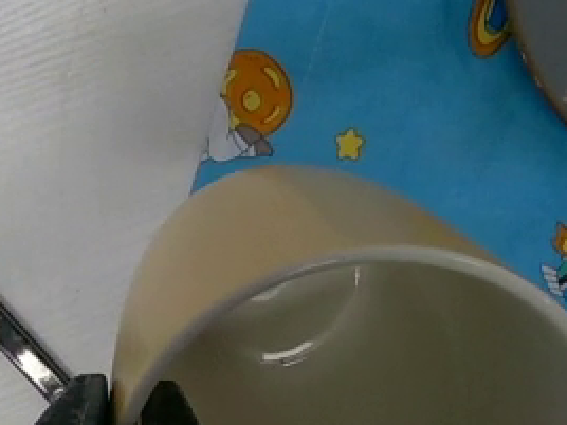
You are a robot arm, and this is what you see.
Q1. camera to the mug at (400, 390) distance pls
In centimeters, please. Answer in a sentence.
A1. The range from the camera to the mug at (400, 390) is 19.1 cm.

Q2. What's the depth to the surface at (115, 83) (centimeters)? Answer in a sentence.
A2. The surface at (115, 83) appears at a camera distance of 32.0 cm.

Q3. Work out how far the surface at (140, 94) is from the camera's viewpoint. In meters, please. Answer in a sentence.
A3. From the lens, the surface at (140, 94) is about 0.322 m away.

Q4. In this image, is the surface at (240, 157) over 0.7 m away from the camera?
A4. no

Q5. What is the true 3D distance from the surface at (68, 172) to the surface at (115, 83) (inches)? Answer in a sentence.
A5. Between the surface at (68, 172) and the surface at (115, 83), the distance is 1.5 in.

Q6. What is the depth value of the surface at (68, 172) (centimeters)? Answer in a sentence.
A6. The surface at (68, 172) lies at roughly 32.3 cm from the camera.

